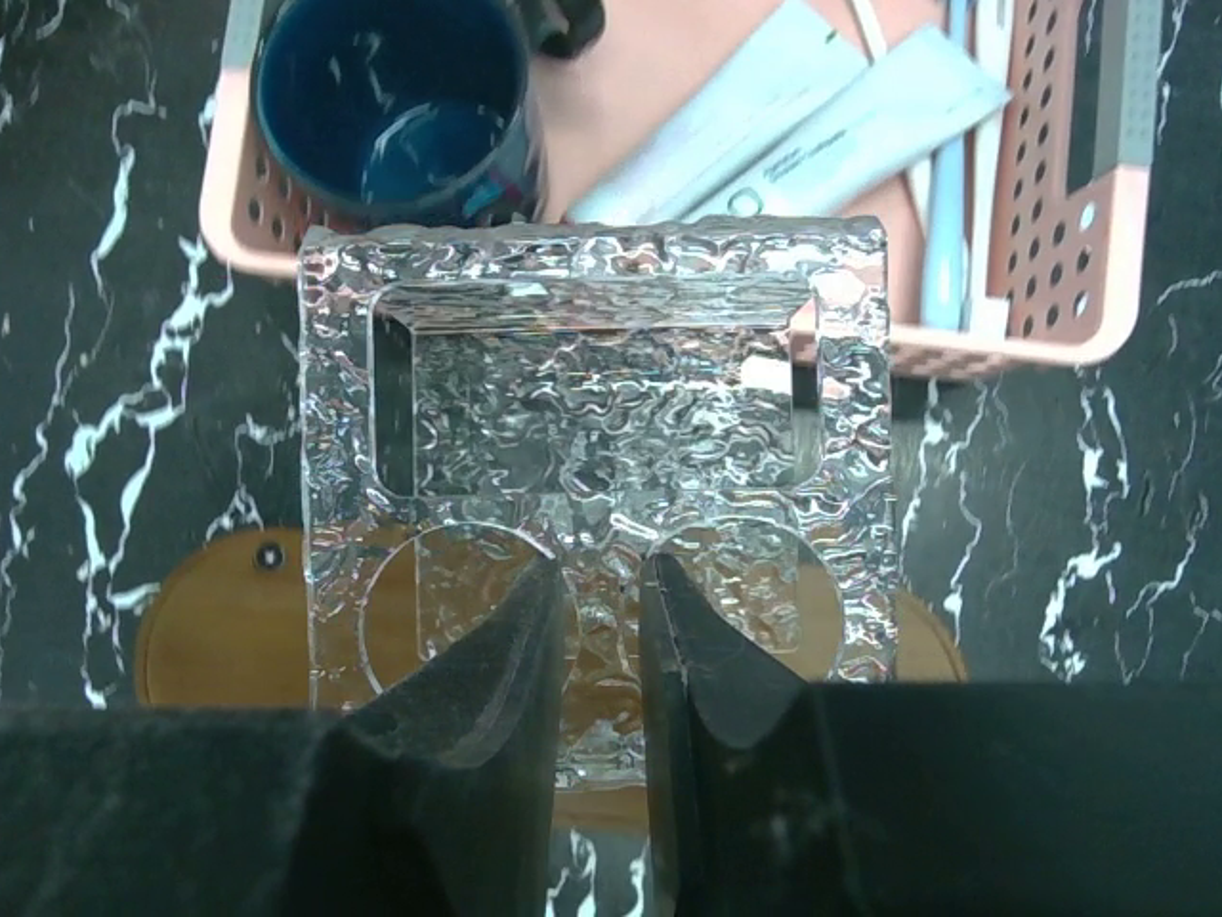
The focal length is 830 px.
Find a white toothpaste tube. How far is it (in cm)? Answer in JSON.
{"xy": [795, 62], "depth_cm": 33.7}
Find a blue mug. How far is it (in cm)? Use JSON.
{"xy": [390, 77], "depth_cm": 31.4}
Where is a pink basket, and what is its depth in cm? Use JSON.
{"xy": [1066, 247], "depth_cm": 28.0}
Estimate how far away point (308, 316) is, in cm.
14.3
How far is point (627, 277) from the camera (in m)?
0.144
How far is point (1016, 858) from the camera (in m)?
0.030
